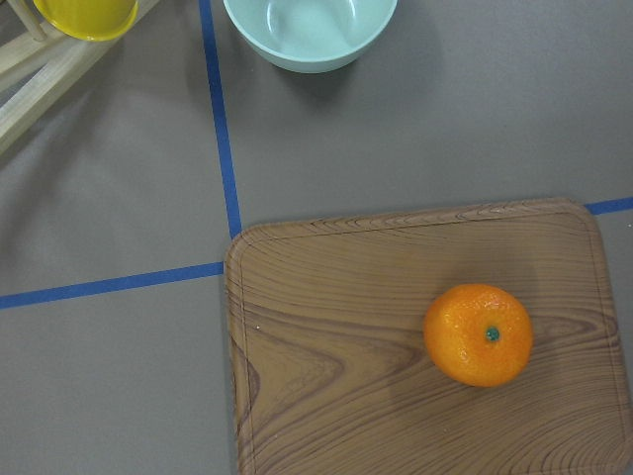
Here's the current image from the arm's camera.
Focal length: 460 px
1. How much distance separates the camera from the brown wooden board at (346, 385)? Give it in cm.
33.9 centimeters.
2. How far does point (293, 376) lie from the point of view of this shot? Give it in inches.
13.5 inches.
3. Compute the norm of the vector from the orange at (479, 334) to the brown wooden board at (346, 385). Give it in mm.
103 millimeters.
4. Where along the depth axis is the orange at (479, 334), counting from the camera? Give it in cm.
30.2 centimeters.
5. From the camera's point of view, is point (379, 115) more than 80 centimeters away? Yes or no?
No.
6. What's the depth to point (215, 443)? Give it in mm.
344 millimeters.
